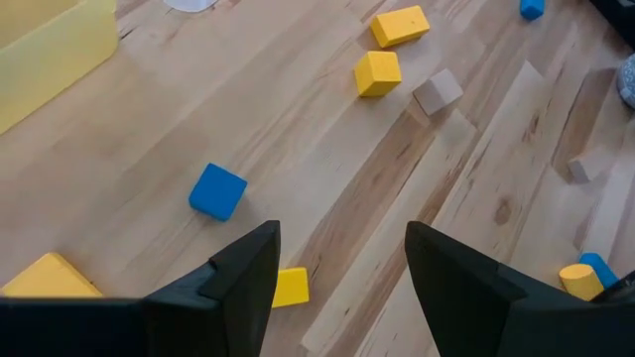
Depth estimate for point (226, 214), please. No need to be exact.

22 cm.

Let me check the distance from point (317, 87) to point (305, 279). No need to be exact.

17 cm.

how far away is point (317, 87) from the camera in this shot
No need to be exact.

29 cm.

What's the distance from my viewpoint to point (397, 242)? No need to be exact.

29 cm.

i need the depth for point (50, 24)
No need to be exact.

17 cm.

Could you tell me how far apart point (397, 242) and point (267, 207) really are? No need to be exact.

12 cm.

